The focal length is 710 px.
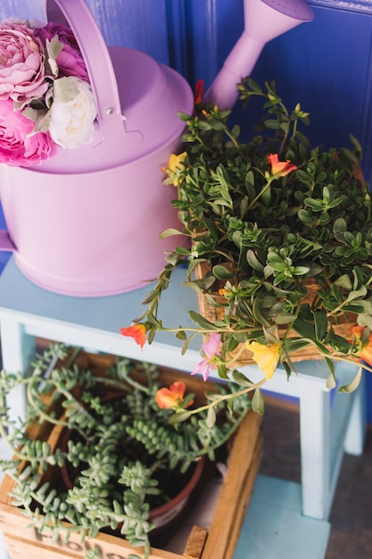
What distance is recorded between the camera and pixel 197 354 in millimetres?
857

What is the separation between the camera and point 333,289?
2.33ft

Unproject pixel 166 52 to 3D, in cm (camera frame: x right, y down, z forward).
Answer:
(-3, -32, 99)

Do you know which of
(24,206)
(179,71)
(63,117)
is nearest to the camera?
(63,117)

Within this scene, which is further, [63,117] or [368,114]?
[368,114]

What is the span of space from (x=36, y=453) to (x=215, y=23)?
25.1 inches

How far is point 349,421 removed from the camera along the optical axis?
1.46 m

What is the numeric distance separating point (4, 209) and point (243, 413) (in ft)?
1.46

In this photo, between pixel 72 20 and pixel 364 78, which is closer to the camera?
pixel 72 20

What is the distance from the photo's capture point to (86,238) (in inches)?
33.2

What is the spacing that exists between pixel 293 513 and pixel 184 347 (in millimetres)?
498

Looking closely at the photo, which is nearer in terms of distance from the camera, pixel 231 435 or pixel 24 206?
pixel 24 206

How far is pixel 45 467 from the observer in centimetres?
100

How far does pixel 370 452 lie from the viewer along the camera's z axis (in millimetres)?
1580

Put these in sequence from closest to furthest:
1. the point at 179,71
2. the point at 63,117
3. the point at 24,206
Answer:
1. the point at 63,117
2. the point at 24,206
3. the point at 179,71

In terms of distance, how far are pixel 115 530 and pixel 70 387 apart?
214mm

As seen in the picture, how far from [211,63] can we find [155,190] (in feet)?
0.85

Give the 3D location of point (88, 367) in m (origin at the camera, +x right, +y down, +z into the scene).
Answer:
(-0.16, 0.15, 1.19)

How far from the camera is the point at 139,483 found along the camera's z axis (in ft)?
3.12

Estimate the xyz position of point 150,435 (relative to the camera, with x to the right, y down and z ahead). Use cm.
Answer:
(-5, 23, 103)

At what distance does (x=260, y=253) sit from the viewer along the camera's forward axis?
74cm

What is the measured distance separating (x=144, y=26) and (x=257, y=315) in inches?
18.6

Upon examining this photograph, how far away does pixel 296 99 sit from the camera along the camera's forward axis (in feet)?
3.17
